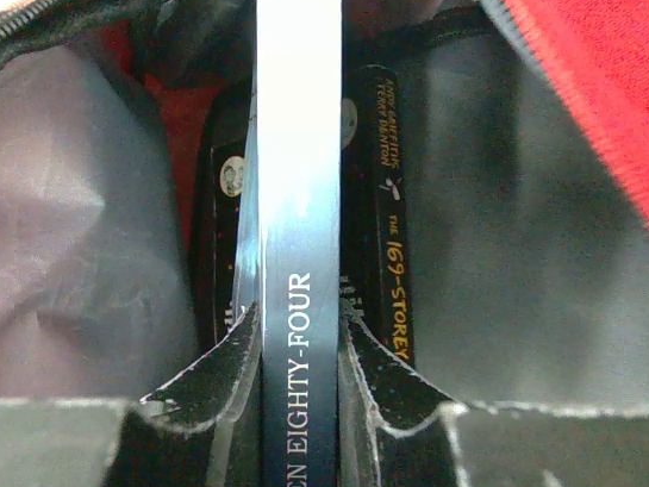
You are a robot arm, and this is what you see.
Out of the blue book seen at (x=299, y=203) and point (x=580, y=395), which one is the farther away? point (x=580, y=395)
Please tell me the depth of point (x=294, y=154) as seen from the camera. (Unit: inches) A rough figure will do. 4 in
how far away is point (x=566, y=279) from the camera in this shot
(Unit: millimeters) 170 mm
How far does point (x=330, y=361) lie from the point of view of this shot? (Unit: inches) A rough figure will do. 4 in
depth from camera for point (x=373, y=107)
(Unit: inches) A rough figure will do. 9 in
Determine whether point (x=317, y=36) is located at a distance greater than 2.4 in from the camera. yes
